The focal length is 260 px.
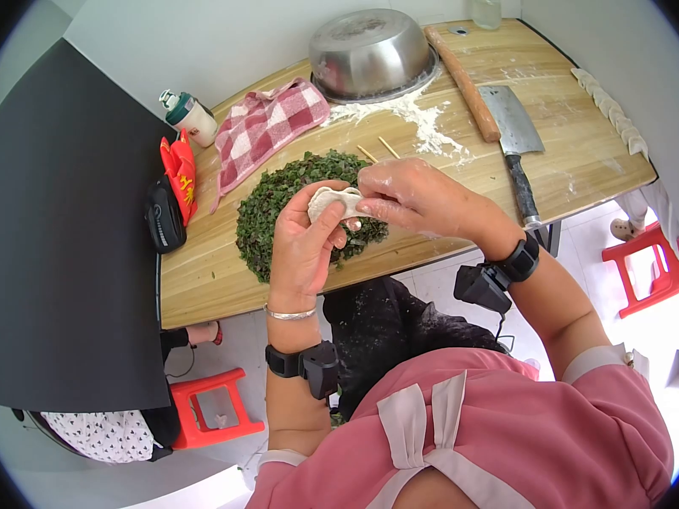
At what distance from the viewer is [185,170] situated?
428 mm

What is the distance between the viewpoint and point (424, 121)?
0.383m

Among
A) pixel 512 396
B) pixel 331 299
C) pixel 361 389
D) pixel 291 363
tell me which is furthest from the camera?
pixel 331 299

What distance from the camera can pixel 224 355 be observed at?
1253 mm

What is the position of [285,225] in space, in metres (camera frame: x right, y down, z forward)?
(-0.057, -0.030, 0.270)

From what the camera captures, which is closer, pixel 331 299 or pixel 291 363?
pixel 291 363

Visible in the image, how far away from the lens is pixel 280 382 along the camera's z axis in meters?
0.287

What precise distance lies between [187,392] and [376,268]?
3.074 ft

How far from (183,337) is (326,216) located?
3.637ft

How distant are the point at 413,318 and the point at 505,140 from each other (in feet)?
1.213

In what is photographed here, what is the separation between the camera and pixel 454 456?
0.153 meters

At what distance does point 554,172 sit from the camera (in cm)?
28.7

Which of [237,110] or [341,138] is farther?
[237,110]

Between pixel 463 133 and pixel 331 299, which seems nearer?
pixel 463 133

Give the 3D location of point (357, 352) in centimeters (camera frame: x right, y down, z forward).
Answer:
(3.2, 18.0, 45.7)

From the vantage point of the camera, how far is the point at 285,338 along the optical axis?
0.284m

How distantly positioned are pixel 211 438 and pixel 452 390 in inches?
41.32

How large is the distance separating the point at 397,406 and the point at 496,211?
0.232 metres

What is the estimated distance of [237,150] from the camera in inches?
18.85

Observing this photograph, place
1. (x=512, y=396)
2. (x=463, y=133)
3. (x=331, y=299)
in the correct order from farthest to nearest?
(x=331, y=299) > (x=463, y=133) > (x=512, y=396)

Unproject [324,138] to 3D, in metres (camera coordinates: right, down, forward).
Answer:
(-0.028, -0.213, 0.445)

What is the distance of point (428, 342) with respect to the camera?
45.4cm

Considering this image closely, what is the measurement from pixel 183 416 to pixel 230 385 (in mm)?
310
